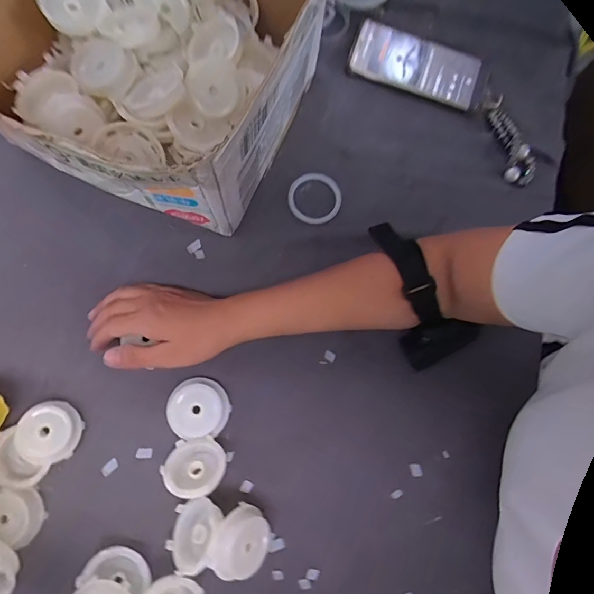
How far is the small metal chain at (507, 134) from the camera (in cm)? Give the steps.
Edges: (492, 93), (523, 186)
Real span ~ 10.9 cm
Span in pixels = sqrt((523 - 492)**2 + (186 - 93)**2) = 98 px
Focal length ~ 410 px
Depth = focal length * real span / span in pixels = 410 * 10.9 / 98 = 45.6 cm
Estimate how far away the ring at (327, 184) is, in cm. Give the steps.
Edges: (287, 198), (342, 198)
Real span ~ 6.1 cm
Span in pixels = 342 - 287 = 55 px
Depth = focal length * real span / span in pixels = 410 * 6.1 / 55 = 45.5 cm
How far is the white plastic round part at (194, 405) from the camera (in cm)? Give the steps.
Edges: (165, 407), (231, 407)
Real span ~ 6.4 cm
Span in pixels = 231 - 165 = 66 px
Depth = focal length * real span / span in pixels = 410 * 6.4 / 66 = 39.8 cm
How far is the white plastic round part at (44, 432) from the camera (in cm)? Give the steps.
Edges: (13, 432), (82, 432)
Real span ~ 6.3 cm
Span in pixels = 82 - 13 = 69 px
Depth = focal length * real span / span in pixels = 410 * 6.3 / 69 = 37.4 cm
